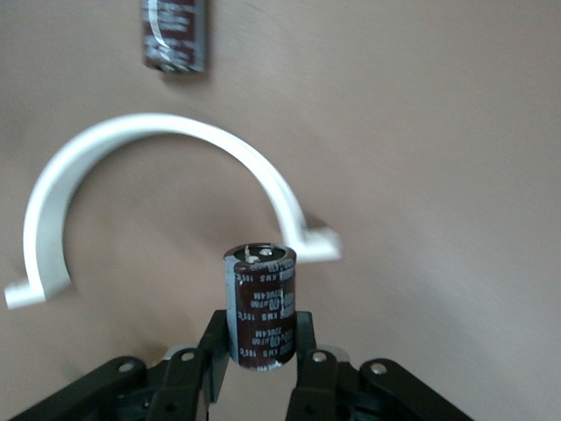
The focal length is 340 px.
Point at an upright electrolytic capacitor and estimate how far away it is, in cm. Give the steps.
Position in the image: (260, 305)
Endpoints: (260, 243), (260, 370)
Span in pixels = 370 − 243 = 127 px
Physical span ≈ 5.1 cm
Depth = focal length × physical span / span in pixels = 340 × 5.1 / 127 = 13.7 cm
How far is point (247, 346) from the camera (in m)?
0.133
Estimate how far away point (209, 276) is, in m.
0.217
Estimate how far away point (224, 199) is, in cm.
20.7
